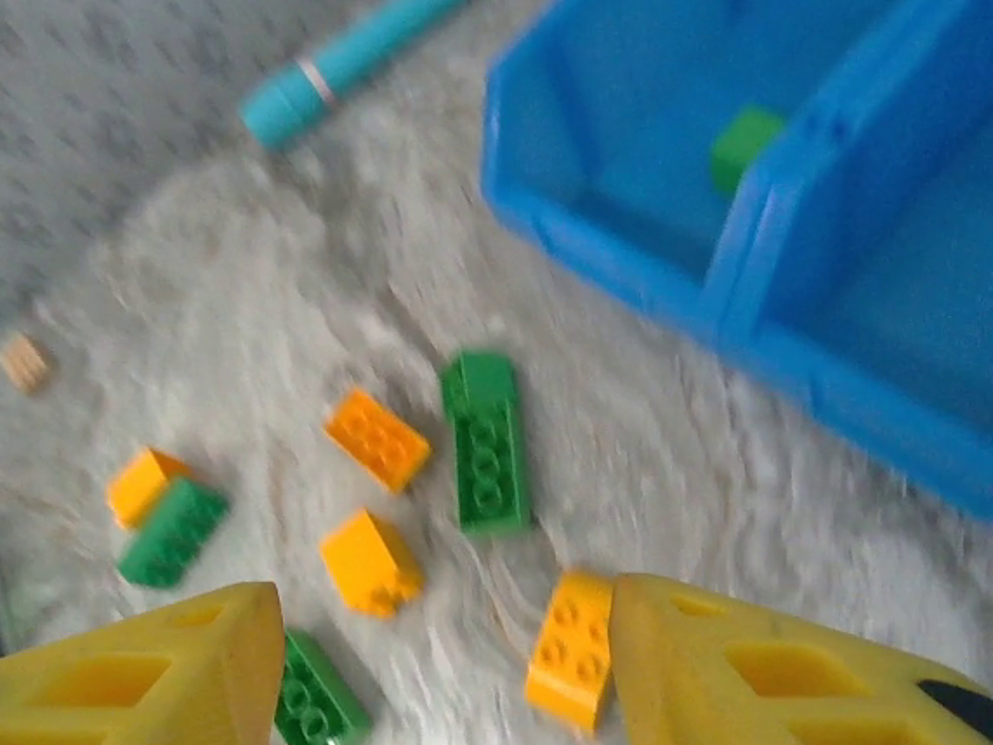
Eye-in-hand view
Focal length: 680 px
If you push the orange brick near (143, 483) sideways from its left side, as seen from the camera, does it move toward the gripper or away from the gripper?
A. away from the gripper
B. toward the gripper
Answer: B
If a text caption were centered exactly between the orange lego near (365, 431) and the orange brick near (143, 483), on which side of the caption would the orange brick near (143, 483) be: left or right?
A. left
B. right
Answer: A
To nest the orange lego near (365, 431) onto the green lego near (181, 523), which horizontal direction must the orange lego near (365, 431) move as the camera sees it: left or right?
A. left
B. right
Answer: A
Should the camera swing left or right to carry the blue tray near (841, 280) away from the centre of the view?
A. left
B. right
Answer: A
